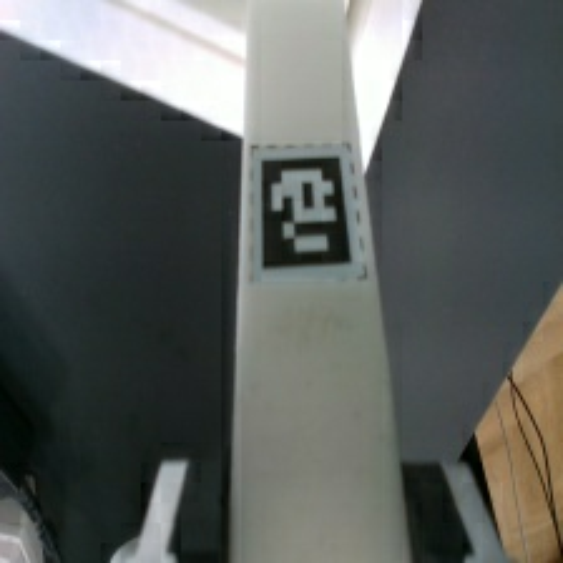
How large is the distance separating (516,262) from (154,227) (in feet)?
0.777

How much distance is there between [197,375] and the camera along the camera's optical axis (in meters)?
0.301

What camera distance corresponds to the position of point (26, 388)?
0.299 meters

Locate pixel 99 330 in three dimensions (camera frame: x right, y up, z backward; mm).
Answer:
(-130, -21, -278)

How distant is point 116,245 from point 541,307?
292mm

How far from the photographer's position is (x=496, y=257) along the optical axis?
0.265 meters

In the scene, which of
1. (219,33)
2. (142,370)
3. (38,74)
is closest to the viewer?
(219,33)

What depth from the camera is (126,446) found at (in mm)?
333

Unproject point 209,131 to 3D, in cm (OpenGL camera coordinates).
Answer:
(-4.2, 4.5, -22.0)

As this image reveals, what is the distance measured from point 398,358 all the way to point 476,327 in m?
0.056

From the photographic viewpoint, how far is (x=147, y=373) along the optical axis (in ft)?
0.977

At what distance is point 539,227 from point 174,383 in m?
0.260

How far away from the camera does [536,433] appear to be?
1.400 m

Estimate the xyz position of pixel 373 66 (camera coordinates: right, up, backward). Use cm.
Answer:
(3.9, 5.3, -17.7)

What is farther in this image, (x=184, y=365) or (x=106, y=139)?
(x=184, y=365)

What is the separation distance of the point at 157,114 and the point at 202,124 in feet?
0.078

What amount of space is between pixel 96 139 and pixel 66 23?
59mm

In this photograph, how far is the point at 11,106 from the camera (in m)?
0.209

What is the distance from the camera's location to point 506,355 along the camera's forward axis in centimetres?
30.5

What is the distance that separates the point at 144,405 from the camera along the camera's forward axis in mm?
313

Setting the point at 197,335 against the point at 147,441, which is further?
the point at 147,441

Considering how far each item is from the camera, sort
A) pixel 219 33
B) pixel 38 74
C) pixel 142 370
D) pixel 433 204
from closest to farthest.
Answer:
pixel 219 33 < pixel 38 74 < pixel 433 204 < pixel 142 370

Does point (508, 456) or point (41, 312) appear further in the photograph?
point (508, 456)
